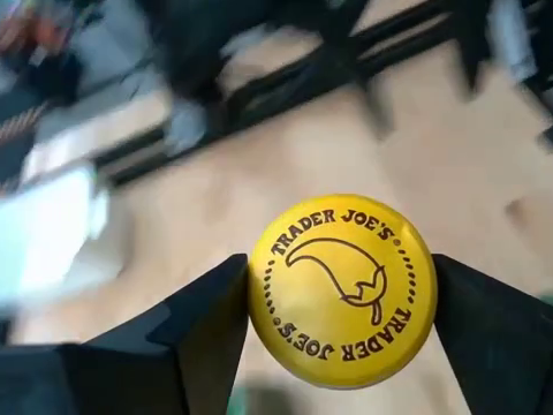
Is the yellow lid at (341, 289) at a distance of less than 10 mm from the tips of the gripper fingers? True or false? False.
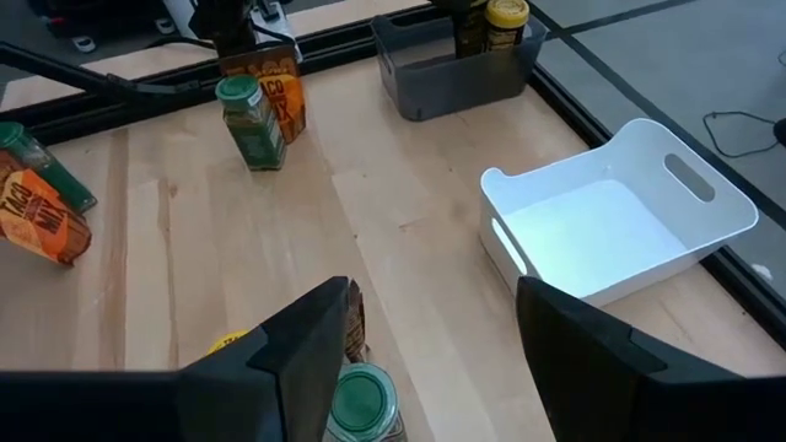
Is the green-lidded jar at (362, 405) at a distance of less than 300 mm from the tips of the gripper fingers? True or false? True.
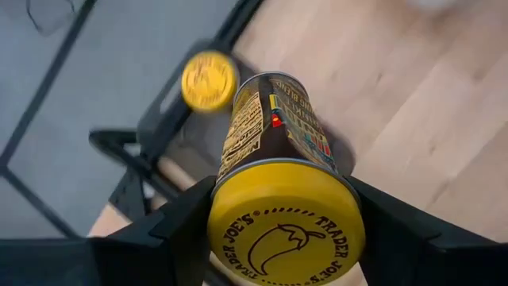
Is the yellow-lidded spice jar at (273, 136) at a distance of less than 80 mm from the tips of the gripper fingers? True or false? True.
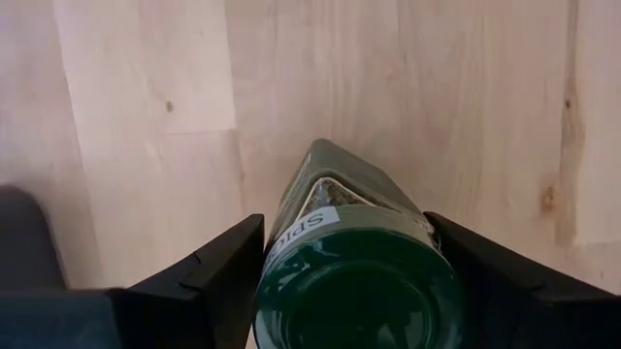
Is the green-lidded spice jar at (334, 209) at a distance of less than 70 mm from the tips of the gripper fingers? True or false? True.
